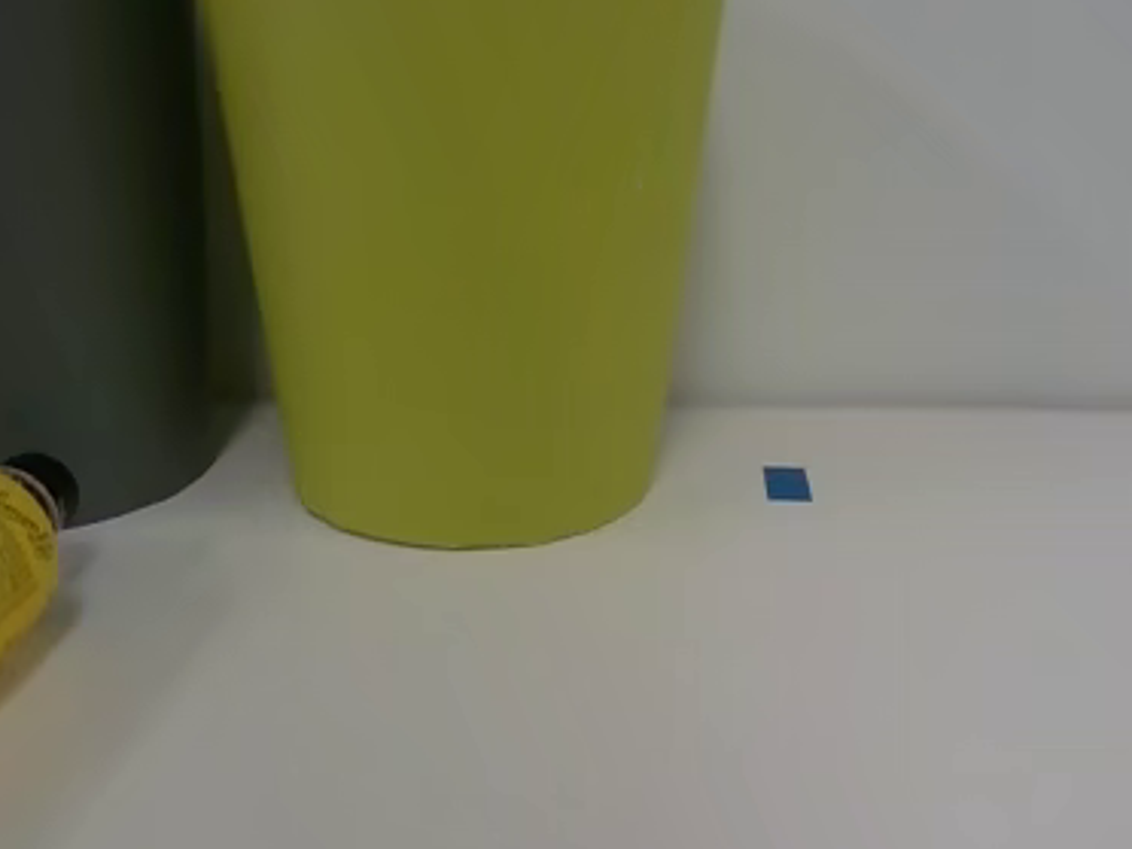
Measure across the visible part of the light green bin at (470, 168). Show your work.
Real size ≈ 16.3 cm
Edges: (244, 205), (692, 205)
Size in the image = 692 - 244 = 448 px
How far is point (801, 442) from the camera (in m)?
0.57
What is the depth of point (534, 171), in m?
0.39
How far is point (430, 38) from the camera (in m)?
0.36
